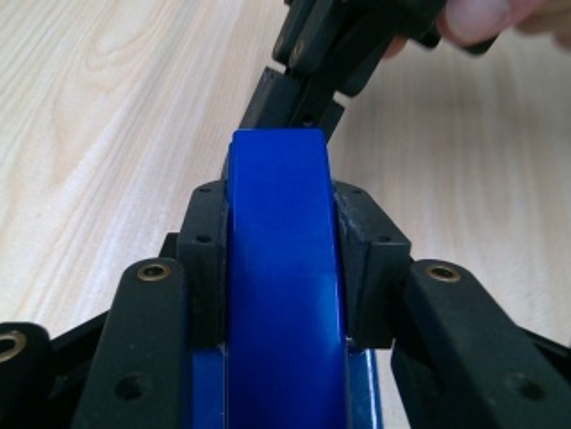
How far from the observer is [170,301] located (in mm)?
59

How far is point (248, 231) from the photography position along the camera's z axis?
75 mm

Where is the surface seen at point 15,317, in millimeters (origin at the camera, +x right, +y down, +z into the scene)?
(-95, 36, 128)

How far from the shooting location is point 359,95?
0.609 ft

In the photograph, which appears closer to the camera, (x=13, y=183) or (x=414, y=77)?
(x=13, y=183)

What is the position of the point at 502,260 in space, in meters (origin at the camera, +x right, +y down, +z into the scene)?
(0.076, 0.016, 0.142)

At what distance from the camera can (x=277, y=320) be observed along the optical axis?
0.222ft

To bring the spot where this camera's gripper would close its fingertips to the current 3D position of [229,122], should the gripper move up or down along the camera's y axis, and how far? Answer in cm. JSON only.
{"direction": "up", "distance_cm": 4.4}

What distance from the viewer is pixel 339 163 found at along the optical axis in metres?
0.164

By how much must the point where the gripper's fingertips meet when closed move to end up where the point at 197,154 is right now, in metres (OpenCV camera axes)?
(-0.039, -0.028, 0.054)

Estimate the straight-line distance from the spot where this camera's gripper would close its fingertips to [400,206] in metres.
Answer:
0.061

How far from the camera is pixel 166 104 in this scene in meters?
0.183

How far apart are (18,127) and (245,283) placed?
169mm

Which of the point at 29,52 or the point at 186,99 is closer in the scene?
the point at 186,99

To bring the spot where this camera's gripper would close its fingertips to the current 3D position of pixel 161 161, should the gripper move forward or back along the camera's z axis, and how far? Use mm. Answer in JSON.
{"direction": "forward", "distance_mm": 52}

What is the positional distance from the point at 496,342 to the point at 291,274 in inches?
1.29

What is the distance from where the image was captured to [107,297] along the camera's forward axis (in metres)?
0.132

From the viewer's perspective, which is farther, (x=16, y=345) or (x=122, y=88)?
(x=122, y=88)

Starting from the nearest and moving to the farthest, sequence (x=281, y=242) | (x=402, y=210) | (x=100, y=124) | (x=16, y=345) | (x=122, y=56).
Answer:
(x=16, y=345) → (x=281, y=242) → (x=402, y=210) → (x=100, y=124) → (x=122, y=56)

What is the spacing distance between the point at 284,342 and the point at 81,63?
7.95 inches

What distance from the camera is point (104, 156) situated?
166mm

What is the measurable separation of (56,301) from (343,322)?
0.365 ft

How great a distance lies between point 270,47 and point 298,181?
0.149 meters

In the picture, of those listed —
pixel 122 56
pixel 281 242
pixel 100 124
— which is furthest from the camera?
pixel 122 56

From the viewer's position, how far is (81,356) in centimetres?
6.2

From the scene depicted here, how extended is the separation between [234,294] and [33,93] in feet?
0.608

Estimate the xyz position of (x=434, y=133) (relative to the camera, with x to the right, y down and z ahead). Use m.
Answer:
(0.064, -0.035, 0.174)
